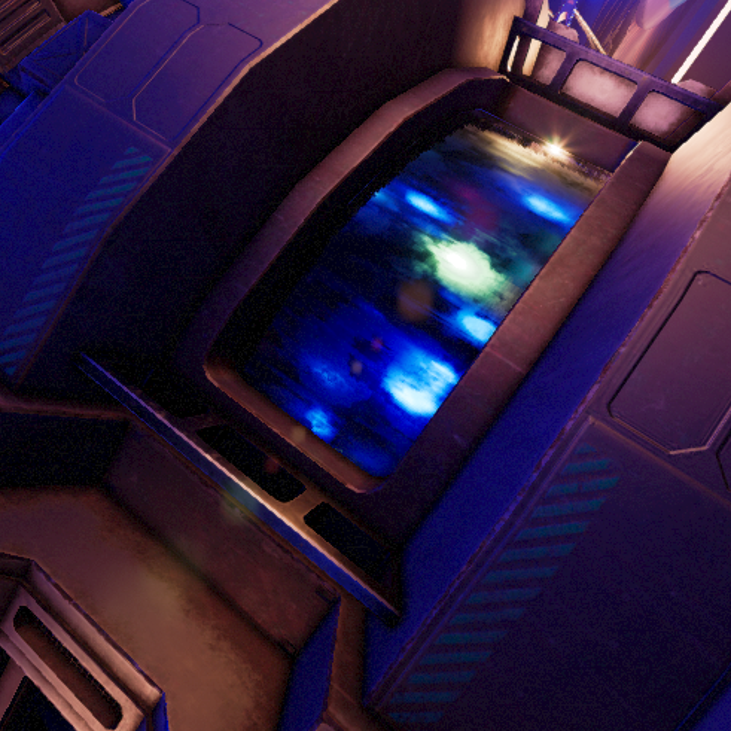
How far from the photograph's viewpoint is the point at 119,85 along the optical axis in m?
1.92

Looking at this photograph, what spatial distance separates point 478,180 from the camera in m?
2.75

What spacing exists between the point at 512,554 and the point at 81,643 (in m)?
1.45

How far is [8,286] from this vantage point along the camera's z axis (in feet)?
5.92

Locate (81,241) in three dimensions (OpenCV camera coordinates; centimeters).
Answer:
(-108, -46, 176)

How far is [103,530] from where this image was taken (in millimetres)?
1909

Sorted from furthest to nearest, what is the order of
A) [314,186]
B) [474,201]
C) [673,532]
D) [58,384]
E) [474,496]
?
1. [474,201]
2. [314,186]
3. [58,384]
4. [474,496]
5. [673,532]

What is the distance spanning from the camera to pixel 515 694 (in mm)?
1315

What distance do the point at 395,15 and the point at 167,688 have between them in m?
3.05

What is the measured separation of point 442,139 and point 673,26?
68.8 meters

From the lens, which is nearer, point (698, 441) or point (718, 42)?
point (698, 441)

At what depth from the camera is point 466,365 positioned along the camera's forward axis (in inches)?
89.6

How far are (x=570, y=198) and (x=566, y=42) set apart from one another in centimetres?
170

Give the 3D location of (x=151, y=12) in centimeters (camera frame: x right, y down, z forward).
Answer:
(-90, -146, 202)

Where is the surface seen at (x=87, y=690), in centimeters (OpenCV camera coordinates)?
(-98, 115, 154)

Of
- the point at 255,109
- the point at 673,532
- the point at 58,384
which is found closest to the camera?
the point at 673,532

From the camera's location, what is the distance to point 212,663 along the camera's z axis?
165 cm

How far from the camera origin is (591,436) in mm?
1424

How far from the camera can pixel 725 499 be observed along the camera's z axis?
1355 mm

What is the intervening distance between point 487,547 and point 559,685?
1.34ft

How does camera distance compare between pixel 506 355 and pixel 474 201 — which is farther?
pixel 474 201

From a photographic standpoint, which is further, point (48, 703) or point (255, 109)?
point (48, 703)

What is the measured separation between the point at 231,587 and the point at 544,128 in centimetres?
374
